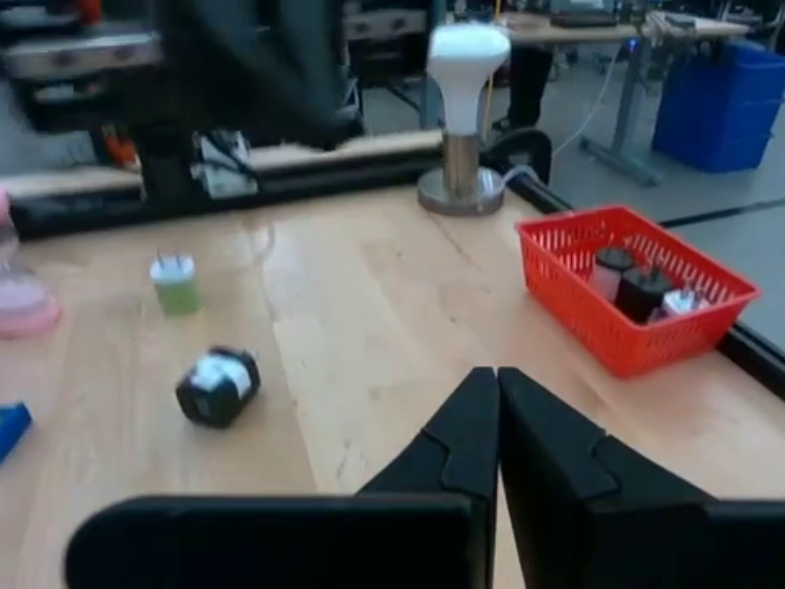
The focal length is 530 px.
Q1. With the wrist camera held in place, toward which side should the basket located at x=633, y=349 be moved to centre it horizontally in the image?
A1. left

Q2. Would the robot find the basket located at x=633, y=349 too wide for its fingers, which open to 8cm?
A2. Yes

